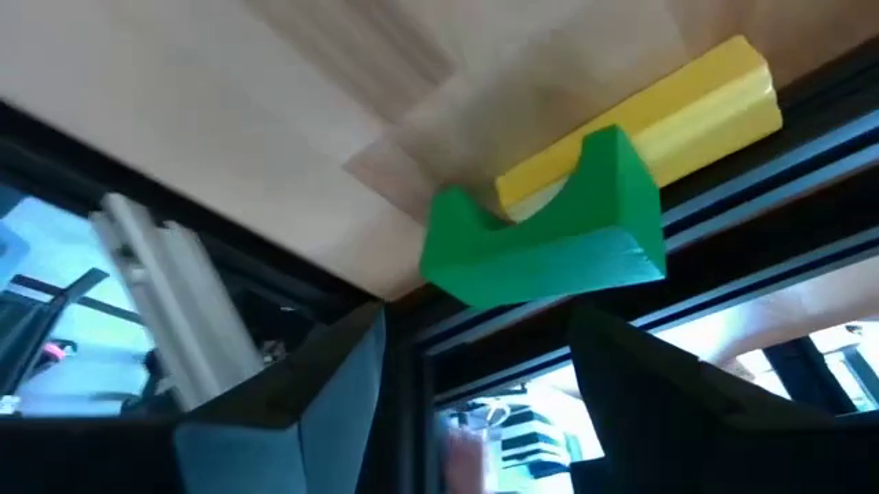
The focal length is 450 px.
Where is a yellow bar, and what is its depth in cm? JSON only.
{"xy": [659, 115], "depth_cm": 11.5}
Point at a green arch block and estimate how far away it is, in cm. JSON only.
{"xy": [550, 239], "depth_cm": 10.7}
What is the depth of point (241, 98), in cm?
12.1
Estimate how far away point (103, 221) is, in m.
0.14
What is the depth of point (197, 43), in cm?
10.9
